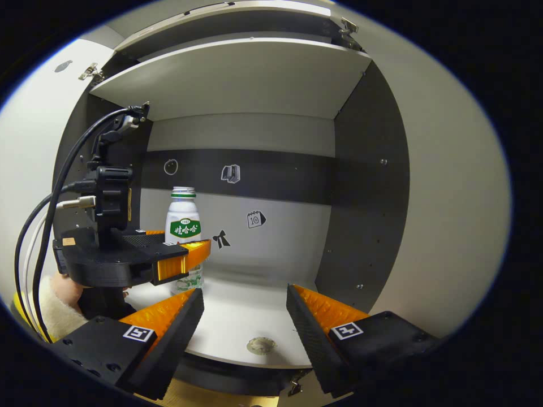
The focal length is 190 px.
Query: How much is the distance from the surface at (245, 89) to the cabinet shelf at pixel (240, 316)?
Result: 45.9 centimetres
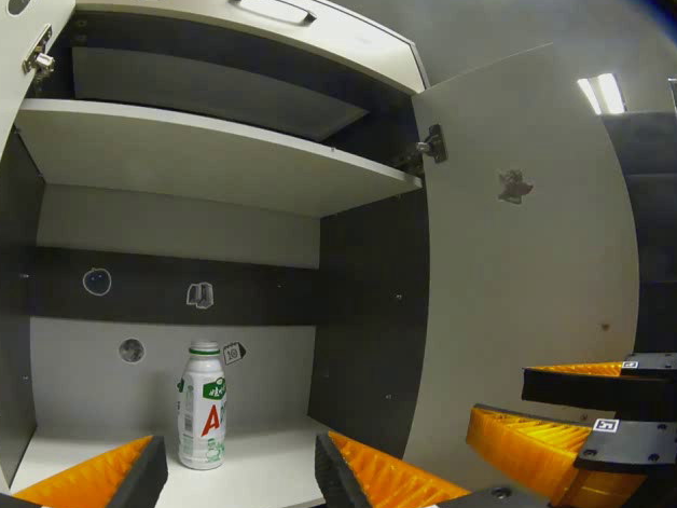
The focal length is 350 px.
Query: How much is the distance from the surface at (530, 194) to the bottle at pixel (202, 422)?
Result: 47.9 centimetres
